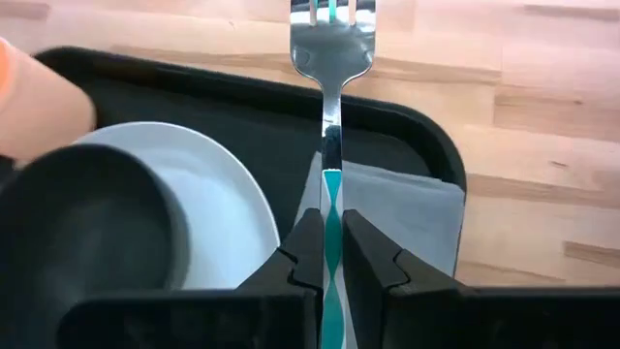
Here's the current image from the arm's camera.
Query: Tell me the distance from the camera to the spot at pixel [220, 179].
Result: ~285 mm
Query: The spot at pixel [73, 255] or the spot at pixel [186, 33]: which one is nearer the camera?
Result: The spot at pixel [73, 255]
Query: What's the length of the vector from the spot at pixel [486, 15] to the spot at pixel [220, 179]?
Result: ~332 mm
Query: Is the spot at pixel [188, 19] more distant from the camera than 500 mm?
Result: No
Query: Are the camera and the spot at pixel [486, 15] less than 660 mm apart?
Result: Yes
Query: Order the spot at pixel [480, 132] and the spot at pixel [117, 157] by distance to the camera: which is closest?
Result: The spot at pixel [117, 157]
